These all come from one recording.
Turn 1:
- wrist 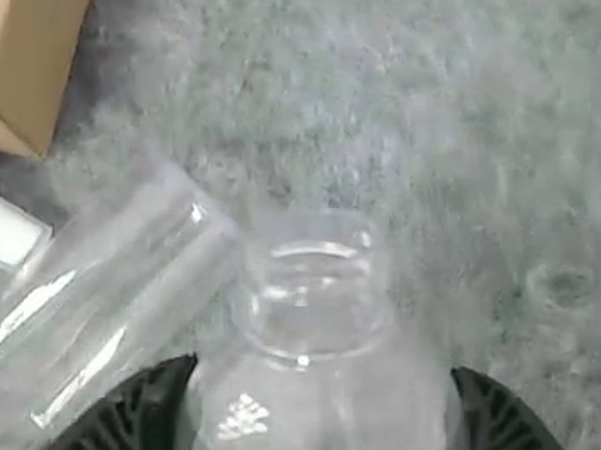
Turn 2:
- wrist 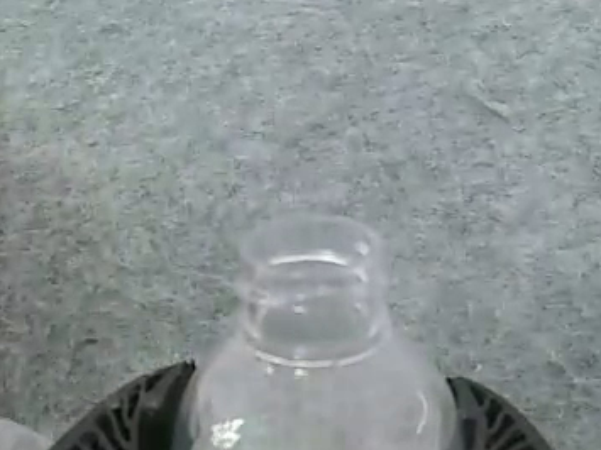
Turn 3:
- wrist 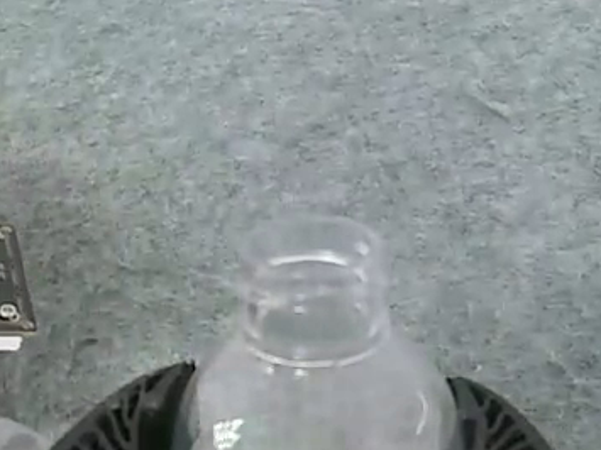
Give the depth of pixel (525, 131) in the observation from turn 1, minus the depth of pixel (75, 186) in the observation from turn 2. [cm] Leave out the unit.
-9.0
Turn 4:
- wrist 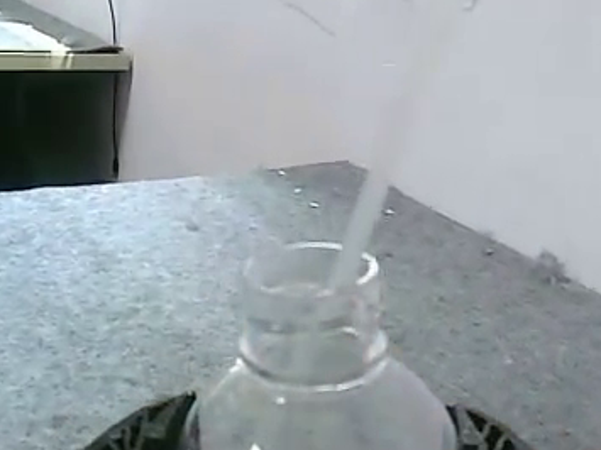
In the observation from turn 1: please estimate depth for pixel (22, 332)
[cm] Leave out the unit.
23.1
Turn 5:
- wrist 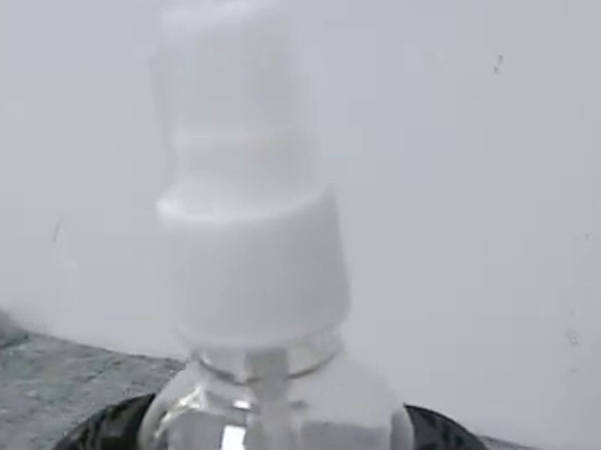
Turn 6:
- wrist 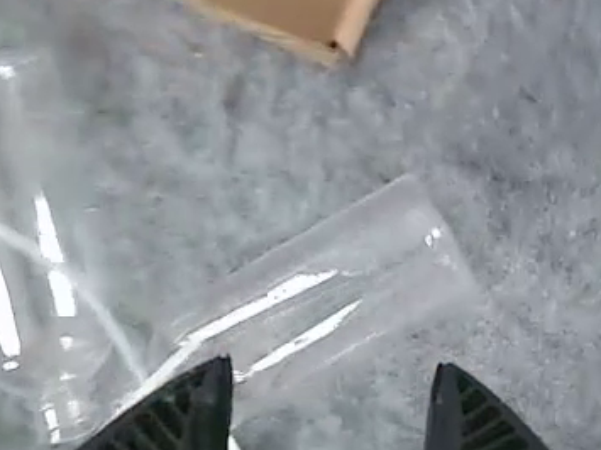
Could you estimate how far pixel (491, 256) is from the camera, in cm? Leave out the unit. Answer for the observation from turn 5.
26.2
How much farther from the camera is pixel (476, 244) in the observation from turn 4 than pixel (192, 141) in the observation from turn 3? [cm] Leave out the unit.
28.6
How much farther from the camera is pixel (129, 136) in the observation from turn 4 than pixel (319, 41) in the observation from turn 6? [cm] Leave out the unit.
111.6
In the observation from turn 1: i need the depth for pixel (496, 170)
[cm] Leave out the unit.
24.5
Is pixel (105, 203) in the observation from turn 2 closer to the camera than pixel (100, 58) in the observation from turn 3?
Yes
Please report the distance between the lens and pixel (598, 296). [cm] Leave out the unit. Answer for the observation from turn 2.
26.9
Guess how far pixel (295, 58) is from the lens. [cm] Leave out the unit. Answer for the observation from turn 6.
24.7
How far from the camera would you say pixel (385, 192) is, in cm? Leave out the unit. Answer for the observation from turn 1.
24.3
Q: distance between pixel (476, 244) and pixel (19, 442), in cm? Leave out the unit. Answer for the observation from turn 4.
41.2
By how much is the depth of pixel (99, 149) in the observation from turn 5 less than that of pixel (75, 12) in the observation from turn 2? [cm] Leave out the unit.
10.3
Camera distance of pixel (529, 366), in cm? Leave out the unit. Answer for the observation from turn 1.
22.8
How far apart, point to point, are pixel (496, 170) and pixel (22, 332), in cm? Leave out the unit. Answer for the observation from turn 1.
15.6
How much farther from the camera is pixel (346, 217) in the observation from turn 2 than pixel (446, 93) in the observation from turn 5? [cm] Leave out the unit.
5.3
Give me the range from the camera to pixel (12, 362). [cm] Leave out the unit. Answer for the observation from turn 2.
27.9
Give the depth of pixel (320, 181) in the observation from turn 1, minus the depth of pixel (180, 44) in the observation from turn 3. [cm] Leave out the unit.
-15.8
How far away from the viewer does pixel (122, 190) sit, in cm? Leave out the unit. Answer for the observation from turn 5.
33.3
